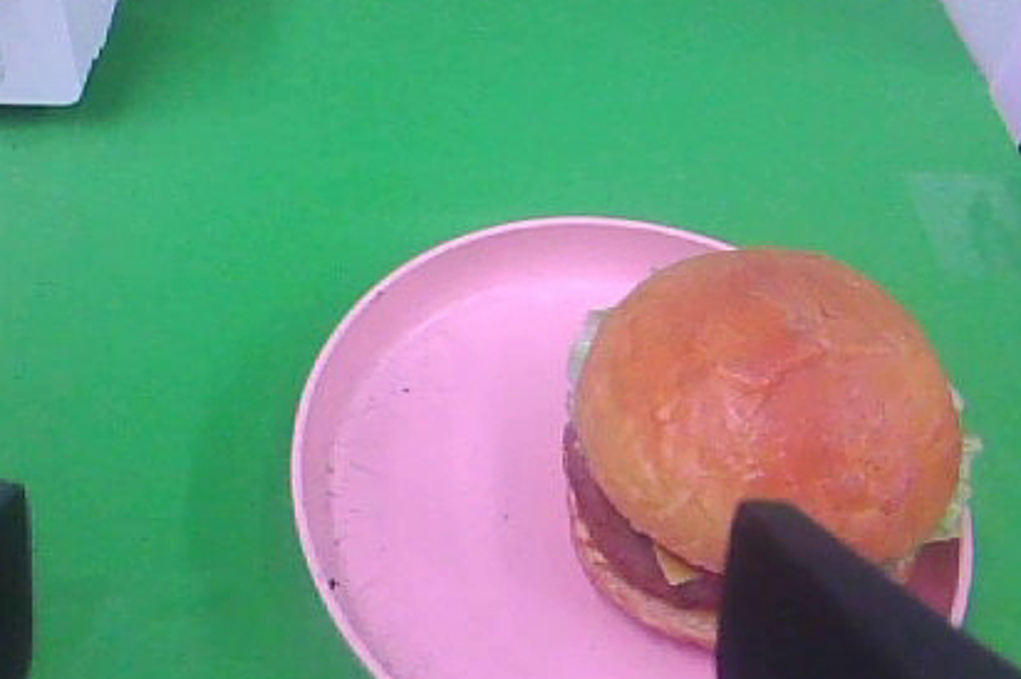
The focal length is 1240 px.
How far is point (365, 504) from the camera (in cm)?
40.4
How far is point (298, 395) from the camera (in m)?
0.438
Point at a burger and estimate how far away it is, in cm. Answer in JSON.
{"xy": [764, 427], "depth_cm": 31.6}
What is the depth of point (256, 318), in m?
0.461
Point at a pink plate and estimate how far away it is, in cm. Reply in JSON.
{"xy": [439, 496], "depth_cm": 40.7}
